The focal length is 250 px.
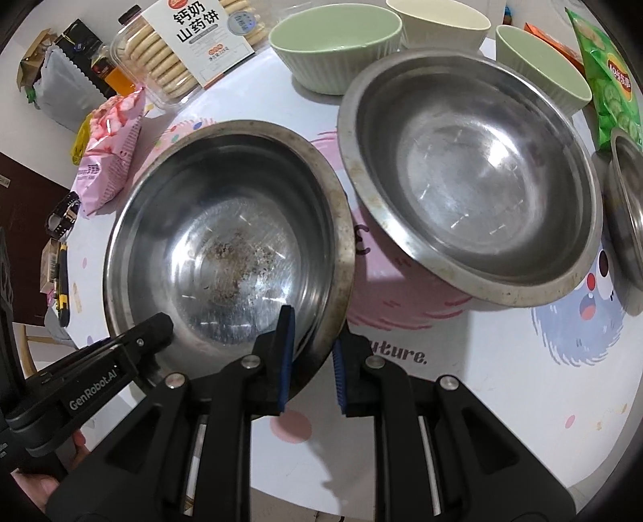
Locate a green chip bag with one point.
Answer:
(611, 88)

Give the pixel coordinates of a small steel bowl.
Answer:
[627, 213]

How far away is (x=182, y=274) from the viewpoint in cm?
17.2

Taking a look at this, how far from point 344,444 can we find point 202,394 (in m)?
0.113

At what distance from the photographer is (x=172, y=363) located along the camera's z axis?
0.137 metres

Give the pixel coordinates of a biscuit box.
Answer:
[205, 36]

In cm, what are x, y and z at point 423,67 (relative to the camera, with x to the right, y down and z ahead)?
(8.1, -13.3, 12.7)

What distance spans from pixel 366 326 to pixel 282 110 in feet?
0.627

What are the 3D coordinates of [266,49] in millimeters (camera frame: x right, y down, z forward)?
(-58, -266, 239)

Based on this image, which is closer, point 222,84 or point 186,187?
point 186,187

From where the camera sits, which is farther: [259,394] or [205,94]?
[205,94]

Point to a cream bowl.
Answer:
(438, 20)

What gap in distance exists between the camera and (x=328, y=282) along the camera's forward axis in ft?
0.332

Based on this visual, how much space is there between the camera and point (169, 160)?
0.147 meters

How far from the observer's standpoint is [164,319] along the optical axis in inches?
5.99

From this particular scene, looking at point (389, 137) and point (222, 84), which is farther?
point (222, 84)

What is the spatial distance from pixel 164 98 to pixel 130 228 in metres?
0.222

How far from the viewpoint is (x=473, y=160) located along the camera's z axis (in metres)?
0.144

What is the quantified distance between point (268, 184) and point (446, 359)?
0.513ft

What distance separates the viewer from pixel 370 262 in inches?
5.81

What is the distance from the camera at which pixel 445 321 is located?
0.128m
